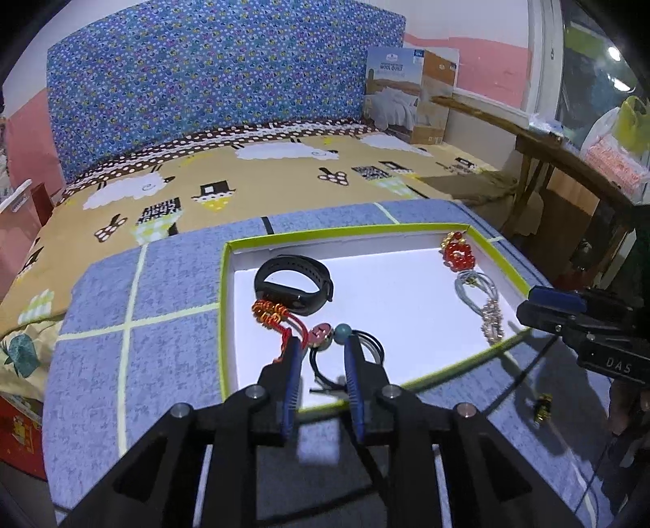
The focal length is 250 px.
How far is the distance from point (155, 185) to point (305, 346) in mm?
679

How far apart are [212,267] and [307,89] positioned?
124.8 cm

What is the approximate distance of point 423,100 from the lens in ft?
2.913

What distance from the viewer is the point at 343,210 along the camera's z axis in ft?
1.043

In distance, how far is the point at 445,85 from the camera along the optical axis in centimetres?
86.1

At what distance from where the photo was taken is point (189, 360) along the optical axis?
159 millimetres

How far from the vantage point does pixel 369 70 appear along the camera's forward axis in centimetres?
99.1

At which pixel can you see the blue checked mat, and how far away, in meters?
[161, 292], 0.202 meters

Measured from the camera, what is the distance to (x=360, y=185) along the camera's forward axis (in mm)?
563

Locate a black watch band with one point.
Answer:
(294, 285)

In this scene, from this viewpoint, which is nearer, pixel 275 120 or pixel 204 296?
pixel 204 296

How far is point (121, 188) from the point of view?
22.01 inches

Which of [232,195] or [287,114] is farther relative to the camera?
[287,114]

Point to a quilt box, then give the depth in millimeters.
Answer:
(410,98), 895 millimeters

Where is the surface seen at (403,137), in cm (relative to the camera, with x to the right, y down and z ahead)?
(40.4, -70.3, 105.4)

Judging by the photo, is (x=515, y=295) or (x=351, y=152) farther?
(x=351, y=152)

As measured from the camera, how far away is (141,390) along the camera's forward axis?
0.436 ft

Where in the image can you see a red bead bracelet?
[458, 252]

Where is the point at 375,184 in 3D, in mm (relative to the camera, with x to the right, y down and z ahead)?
(132, -236, 580)

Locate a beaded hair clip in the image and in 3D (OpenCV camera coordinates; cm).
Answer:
(492, 321), at (16.2, 4.0, 19.4)

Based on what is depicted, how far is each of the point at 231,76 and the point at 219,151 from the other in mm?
480

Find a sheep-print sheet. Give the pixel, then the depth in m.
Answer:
(244, 178), 0.574 m

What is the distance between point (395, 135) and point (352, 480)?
134.5 centimetres
